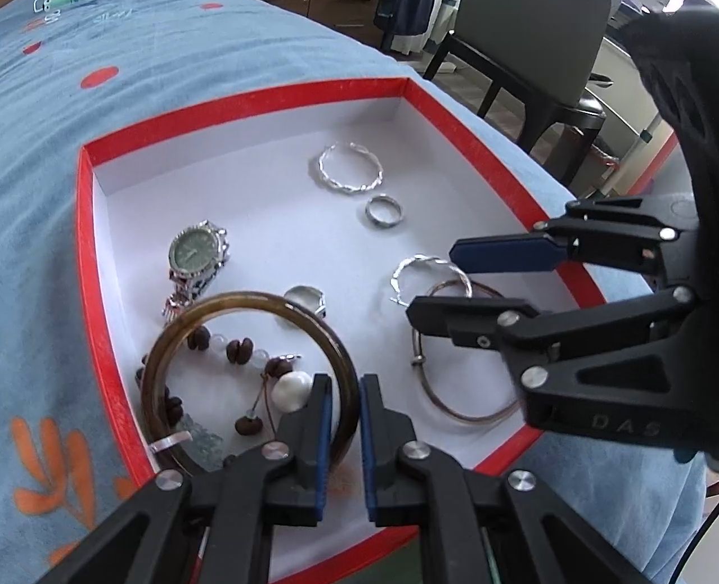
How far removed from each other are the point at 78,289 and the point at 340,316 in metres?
0.126

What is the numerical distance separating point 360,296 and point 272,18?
1.506 ft

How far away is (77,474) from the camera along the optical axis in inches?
3.39

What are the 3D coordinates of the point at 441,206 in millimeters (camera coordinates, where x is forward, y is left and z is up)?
(192, -48, 49)

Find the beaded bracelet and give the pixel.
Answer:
(238, 351)

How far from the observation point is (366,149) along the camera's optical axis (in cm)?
19.9

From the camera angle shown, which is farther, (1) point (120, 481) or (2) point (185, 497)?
(1) point (120, 481)

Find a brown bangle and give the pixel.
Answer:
(215, 308)

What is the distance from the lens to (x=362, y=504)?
0.111 metres

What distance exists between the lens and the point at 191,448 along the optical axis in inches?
4.13

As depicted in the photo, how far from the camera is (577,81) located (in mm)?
571

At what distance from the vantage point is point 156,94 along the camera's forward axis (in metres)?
0.205

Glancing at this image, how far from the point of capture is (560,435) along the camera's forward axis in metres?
0.133

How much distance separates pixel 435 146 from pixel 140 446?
217 millimetres

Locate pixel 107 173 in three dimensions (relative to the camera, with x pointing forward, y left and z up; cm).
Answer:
(13.8, 13.2, 6.3)

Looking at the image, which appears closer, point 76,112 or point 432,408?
point 432,408

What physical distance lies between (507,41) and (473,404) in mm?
879

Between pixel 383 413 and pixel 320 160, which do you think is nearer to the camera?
pixel 383 413

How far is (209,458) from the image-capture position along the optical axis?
4.16 inches
